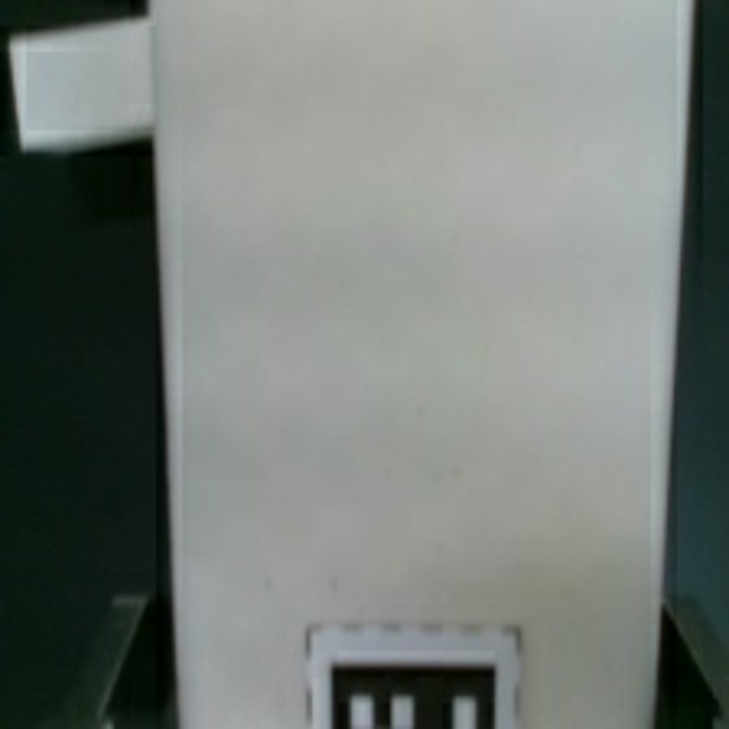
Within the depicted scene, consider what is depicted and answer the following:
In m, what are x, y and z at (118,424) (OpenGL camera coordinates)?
(-0.109, -0.016, -0.225)

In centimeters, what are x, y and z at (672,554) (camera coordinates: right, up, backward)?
(14.5, -5.3, -24.8)

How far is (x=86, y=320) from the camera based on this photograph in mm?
220

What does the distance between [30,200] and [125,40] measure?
0.068 m

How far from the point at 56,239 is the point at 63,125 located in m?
0.043

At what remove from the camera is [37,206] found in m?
0.213

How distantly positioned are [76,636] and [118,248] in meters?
0.102

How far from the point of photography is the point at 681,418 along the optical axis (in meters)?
0.242

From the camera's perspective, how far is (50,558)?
0.752 feet

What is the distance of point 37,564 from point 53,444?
0.108ft

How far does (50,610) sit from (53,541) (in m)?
0.019

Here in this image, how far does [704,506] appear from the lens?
0.247 meters

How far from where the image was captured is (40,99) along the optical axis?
7.11 inches

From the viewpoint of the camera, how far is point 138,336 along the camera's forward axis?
0.727 feet

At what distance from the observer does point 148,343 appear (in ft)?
0.728

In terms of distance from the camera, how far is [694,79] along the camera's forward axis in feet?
0.743

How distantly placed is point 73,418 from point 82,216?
4.9 centimetres

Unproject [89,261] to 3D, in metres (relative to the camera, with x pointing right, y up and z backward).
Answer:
(-0.118, 0.023, -0.217)
